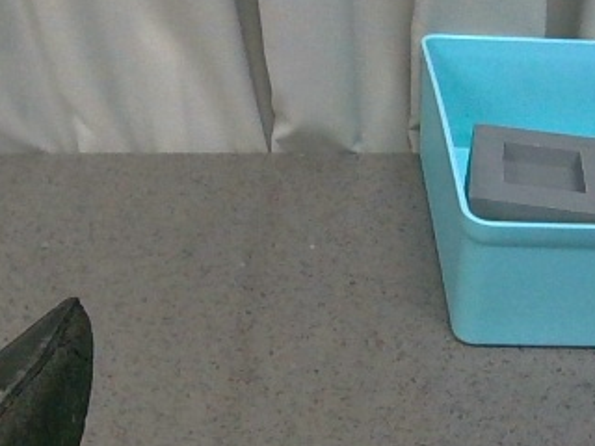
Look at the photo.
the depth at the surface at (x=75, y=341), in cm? The camera is 9.4cm from the surface at (x=75, y=341).
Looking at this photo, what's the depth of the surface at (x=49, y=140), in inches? Close to 24.5in.
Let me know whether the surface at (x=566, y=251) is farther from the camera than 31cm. Yes.
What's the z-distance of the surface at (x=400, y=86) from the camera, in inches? Estimated at 23.8in.
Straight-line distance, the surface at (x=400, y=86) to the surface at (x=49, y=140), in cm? Around 29.6cm, point to point.
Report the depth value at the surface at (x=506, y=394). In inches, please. That's 16.7in.
